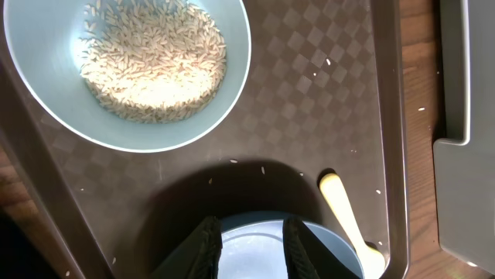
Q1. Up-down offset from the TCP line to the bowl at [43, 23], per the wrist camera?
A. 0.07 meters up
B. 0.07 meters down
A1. A. 0.07 meters up

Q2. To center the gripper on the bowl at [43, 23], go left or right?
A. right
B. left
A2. B. left

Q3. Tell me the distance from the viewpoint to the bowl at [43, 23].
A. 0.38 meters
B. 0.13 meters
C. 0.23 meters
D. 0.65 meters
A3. B. 0.13 meters

